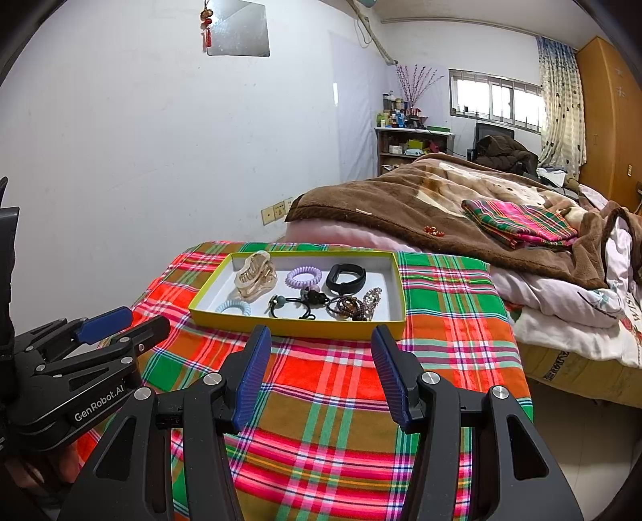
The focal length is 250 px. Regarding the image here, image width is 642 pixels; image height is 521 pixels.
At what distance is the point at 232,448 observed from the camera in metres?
0.173

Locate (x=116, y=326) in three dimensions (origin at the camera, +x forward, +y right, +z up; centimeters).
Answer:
(14.8, -16.7, -4.7)

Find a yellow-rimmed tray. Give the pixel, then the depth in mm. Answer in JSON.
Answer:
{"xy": [297, 327], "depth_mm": 278}

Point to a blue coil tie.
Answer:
(234, 307)

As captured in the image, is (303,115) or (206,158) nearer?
(206,158)

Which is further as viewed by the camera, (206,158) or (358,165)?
(358,165)

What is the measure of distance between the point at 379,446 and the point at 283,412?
9.5 centimetres

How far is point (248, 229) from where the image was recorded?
126.5 centimetres

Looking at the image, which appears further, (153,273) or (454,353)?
(153,273)

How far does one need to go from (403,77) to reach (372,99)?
0.591 m

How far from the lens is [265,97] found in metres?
1.052

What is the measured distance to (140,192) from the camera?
73.7 centimetres

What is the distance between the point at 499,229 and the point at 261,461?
2.295 ft

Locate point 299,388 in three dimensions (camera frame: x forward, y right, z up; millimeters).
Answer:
(230, -20, -121)

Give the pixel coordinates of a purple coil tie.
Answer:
(304, 277)

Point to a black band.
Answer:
(346, 277)

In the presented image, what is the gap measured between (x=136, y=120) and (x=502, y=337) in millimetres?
1179

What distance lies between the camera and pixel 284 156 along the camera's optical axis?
4.303 feet

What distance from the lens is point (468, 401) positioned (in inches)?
2.55

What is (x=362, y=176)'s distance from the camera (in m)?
2.106

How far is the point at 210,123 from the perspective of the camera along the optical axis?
880 mm
